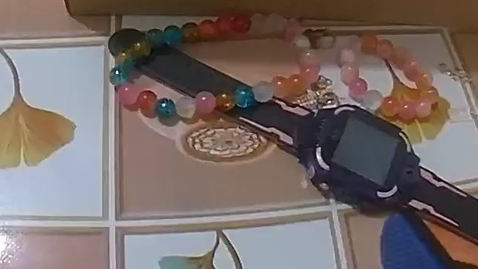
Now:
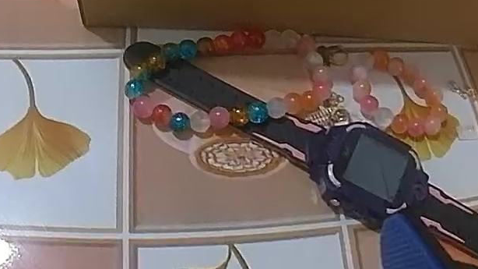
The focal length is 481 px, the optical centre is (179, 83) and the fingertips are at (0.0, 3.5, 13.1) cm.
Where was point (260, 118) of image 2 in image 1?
[246, 102]
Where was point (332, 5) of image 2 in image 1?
out of view
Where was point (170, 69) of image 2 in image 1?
[155, 55]
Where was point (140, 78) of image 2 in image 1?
[125, 64]
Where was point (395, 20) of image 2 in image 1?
[384, 3]
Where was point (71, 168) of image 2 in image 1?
[56, 156]
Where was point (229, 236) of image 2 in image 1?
[217, 222]
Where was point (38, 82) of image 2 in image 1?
[23, 71]
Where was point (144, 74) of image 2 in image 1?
[129, 61]
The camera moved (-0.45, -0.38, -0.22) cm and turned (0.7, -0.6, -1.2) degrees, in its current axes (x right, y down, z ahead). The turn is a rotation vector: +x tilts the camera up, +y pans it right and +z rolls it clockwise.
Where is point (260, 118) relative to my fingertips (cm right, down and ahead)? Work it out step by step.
In image 1: (246, 102)
Lens distortion: small
With the camera's turn undone = (246, 102) rotated by (-0.7, 0.6, 1.2) degrees = (251, 109)
Disparity in x = 251 - 260 = -9 px, too small to triangulate
Depth: about 21.6 cm
Right of the camera = (x - centre x) * depth / focal length = (260 - 179) * 21.6 / 481 = 3.6 cm
Down from the camera = (y - centre y) * depth / focal length = (118 - 83) * 21.6 / 481 = 1.6 cm
From the fingertips = (right, down, depth) - fingertips = (3.6, 1.6, 21.6) - (0.0, 3.5, 13.1) = (3.6, -1.9, 8.5) cm
Between the fingers? no
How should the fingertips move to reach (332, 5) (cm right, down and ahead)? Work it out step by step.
In image 1: out of view, so can't triangulate
Depth: about 22.8 cm
Right of the camera: about 7.6 cm
Down from the camera: about -3.9 cm
From the fingertips = (right, down, depth) - fingertips = (7.6, -3.9, 22.8) - (0.0, 3.5, 13.1) = (7.6, -7.4, 9.7) cm
Between the fingers? no
